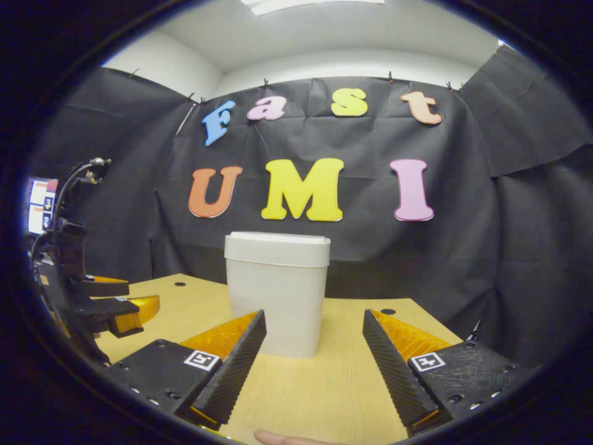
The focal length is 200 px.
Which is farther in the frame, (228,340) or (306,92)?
(306,92)

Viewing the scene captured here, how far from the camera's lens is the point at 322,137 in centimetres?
83.5

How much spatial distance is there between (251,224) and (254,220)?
0.02 metres

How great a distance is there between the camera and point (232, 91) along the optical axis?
1109 millimetres

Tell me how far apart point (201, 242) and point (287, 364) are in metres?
0.75

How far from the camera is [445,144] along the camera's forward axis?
0.62 m

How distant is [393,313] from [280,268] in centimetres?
48.2

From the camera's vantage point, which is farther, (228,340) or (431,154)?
(431,154)

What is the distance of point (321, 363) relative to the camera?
0.31 meters

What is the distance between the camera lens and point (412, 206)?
0.66m

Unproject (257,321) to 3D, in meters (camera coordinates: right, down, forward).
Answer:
(-0.031, 0.083, 0.129)

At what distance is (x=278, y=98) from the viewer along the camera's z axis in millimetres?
938

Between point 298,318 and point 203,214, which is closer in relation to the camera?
point 298,318

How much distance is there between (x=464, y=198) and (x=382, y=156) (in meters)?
0.41

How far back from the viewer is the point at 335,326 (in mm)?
486

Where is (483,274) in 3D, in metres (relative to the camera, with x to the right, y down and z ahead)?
(0.761, 0.240, 0.510)

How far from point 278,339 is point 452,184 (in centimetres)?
85.1

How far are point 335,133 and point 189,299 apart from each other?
0.98 m

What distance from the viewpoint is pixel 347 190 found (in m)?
0.76

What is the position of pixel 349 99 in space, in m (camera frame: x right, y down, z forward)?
(0.252, -0.737, 0.827)

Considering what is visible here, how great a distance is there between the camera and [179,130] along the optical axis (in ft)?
3.43

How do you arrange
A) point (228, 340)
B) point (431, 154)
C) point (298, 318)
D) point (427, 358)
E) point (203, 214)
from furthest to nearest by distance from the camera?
point (203, 214) → point (431, 154) → point (298, 318) → point (228, 340) → point (427, 358)

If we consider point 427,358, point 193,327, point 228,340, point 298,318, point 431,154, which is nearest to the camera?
point 427,358
